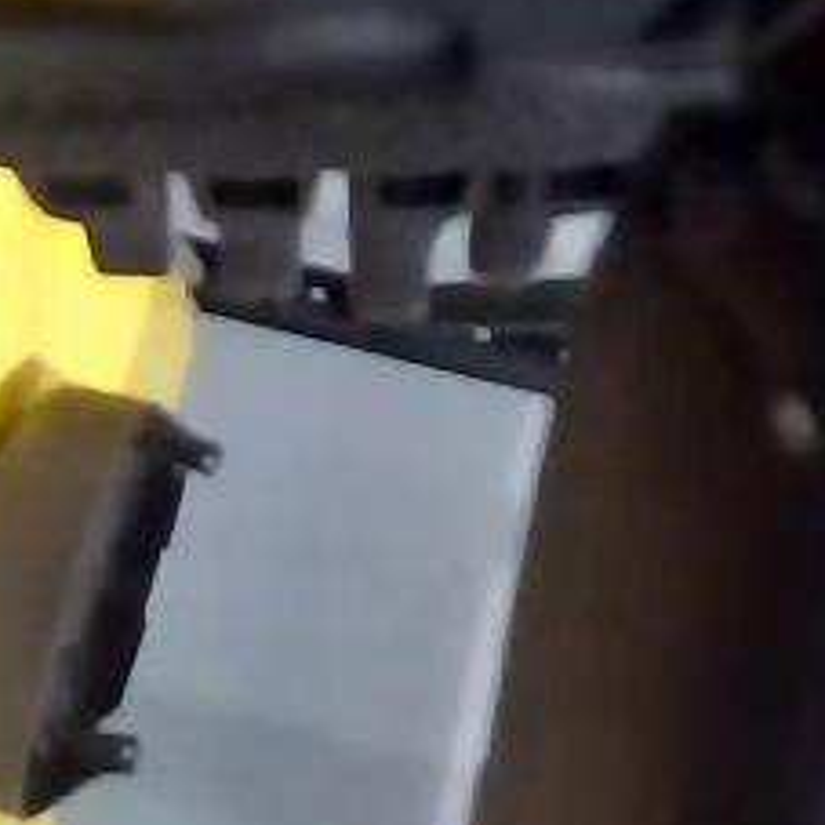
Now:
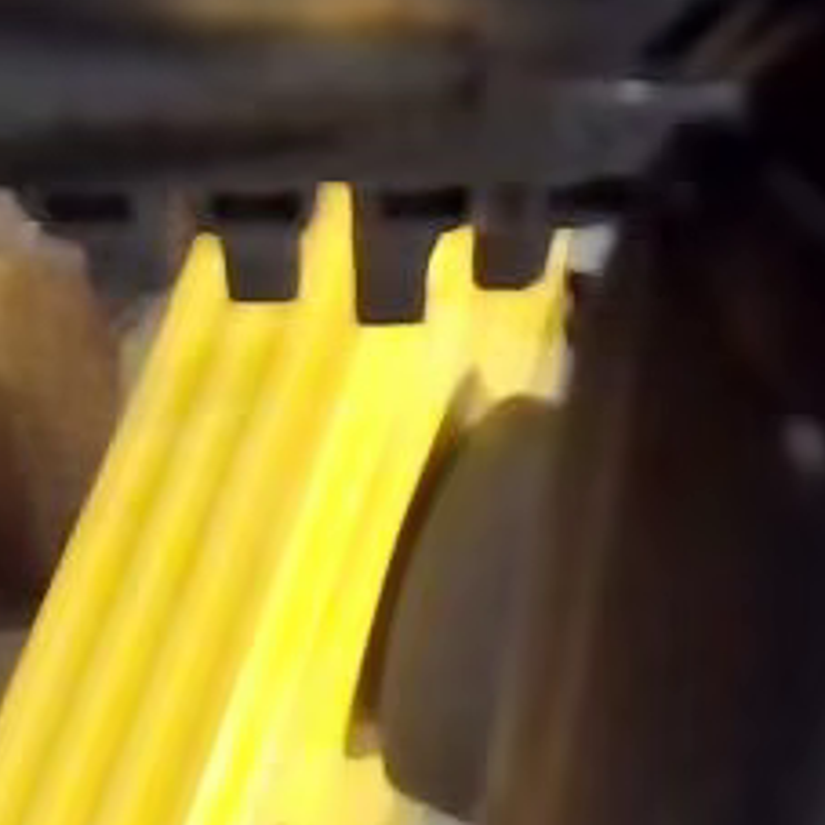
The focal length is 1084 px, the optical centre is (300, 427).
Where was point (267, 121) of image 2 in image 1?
on the gripper
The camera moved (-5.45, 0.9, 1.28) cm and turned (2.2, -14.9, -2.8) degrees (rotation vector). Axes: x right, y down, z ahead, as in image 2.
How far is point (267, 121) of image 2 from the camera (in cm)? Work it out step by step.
Same point in image 1: it moves with the camera, so can't triangulate
Depth: about 6.1 cm
